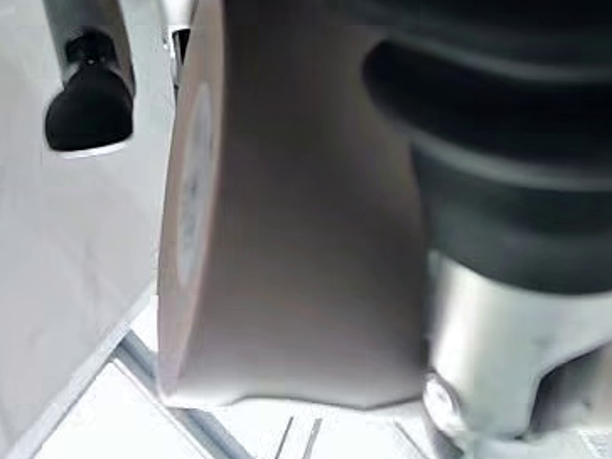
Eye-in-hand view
Input: Of the two, the surface at (x=343, y=22) and the surface at (x=182, y=14), which is closest to the camera?
1. the surface at (x=343, y=22)
2. the surface at (x=182, y=14)
Output: 1. the surface at (x=343, y=22)
Input: Is the surface at (x=388, y=61) nearer the camera than the surface at (x=400, y=313), or is it the reverse?
1. the surface at (x=388, y=61)
2. the surface at (x=400, y=313)
Output: 1. the surface at (x=388, y=61)
Input: Estimate the camera's range to the surface at (x=198, y=115).
1. 582 mm
2. 327 mm
3. 103 mm
4. 183 mm
Output: 3. 103 mm
Input: Does the gap between the lens and the surface at (x=553, y=436) exceed 60 mm?
1. No
2. Yes
Output: 2. Yes
